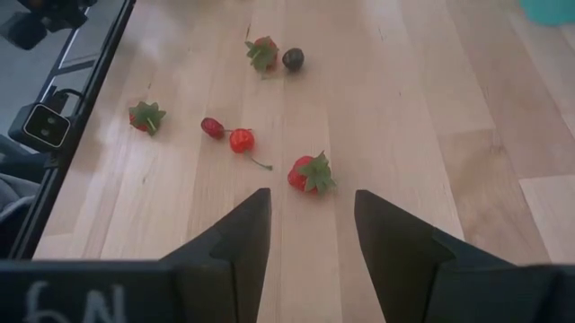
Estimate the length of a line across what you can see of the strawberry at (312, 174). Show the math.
Actual size ≈ 3.7 cm
Edge pixels: (288, 182), (330, 169)
Apparent size = sqrt((330 - 288)^2 + (182 - 169)^2) = 44 px
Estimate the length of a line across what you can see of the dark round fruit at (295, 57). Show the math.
Actual size ≈ 2.4 cm
Edge pixels: (286, 67), (302, 51)
Apparent size = sqrt((302 - 286)^2 + (67 - 51)^2) = 23 px
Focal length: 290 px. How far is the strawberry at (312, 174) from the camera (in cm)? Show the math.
Depth = focal length * actual size / apparent size = 290 * 3.7 / 44 = 24.4 cm
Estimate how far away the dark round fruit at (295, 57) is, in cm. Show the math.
Depth = focal length * actual size / apparent size = 290 * 2.4 / 23 = 30.3 cm
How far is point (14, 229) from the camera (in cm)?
33.9
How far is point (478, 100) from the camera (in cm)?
25.8
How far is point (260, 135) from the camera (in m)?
0.30
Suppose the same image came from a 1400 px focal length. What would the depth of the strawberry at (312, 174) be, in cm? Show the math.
Depth = focal length * actual size / apparent size = 1400 * 3.7 / 44 = 117.7 cm
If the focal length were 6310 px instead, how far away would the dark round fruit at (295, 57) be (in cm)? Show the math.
Depth = focal length * actual size / apparent size = 6310 * 2.4 / 23 = 658.4 cm
